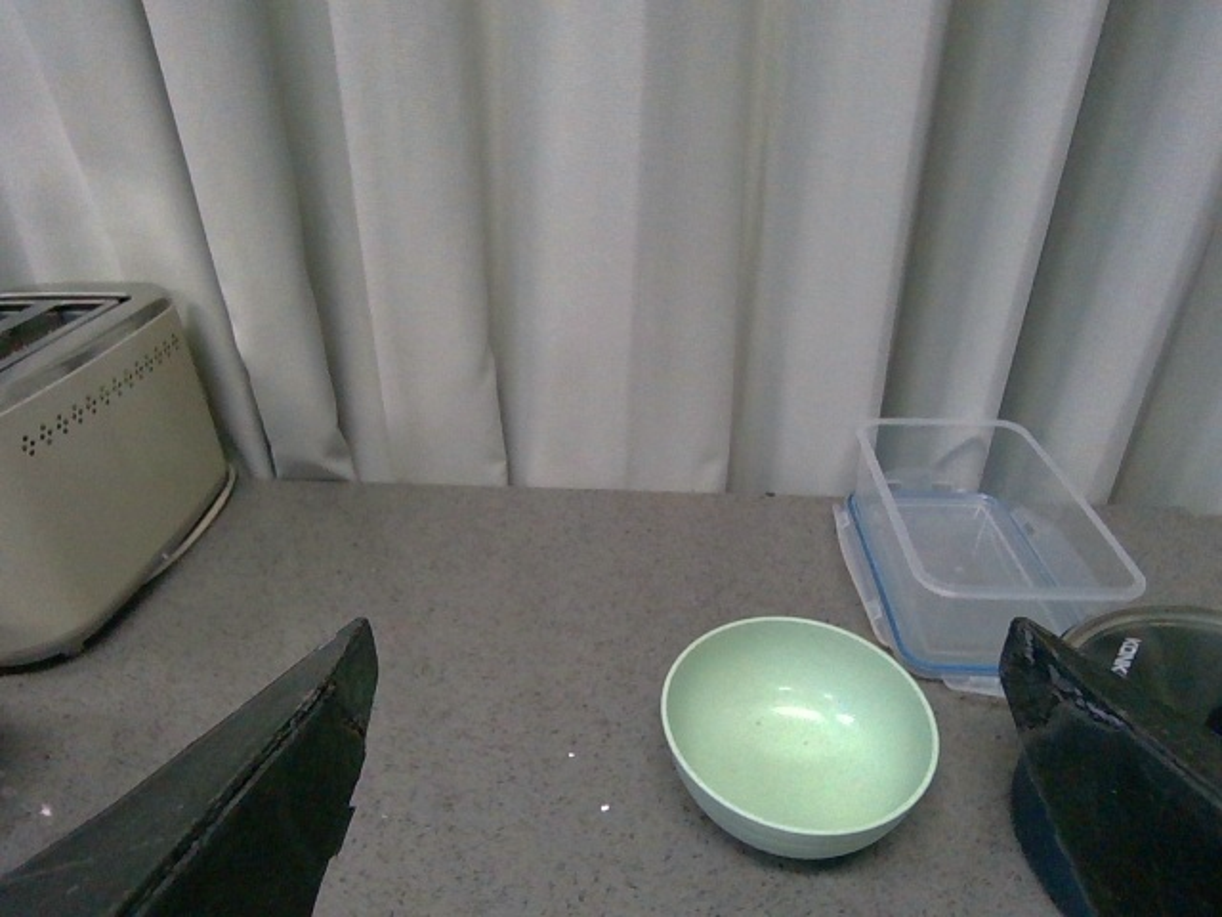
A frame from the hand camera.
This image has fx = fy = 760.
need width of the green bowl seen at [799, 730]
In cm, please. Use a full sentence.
The breadth of the green bowl seen at [799, 730] is about 13.4cm.

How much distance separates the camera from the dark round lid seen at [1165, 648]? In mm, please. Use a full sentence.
In camera coordinates, the dark round lid seen at [1165, 648] has a depth of 390mm.

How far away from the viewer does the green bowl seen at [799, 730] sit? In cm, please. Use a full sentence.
The z-distance from the camera to the green bowl seen at [799, 730] is 42.9cm.

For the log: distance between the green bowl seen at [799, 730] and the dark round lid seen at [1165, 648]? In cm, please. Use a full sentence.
The real-world distance between the green bowl seen at [799, 730] and the dark round lid seen at [1165, 648] is approximately 19.4cm.

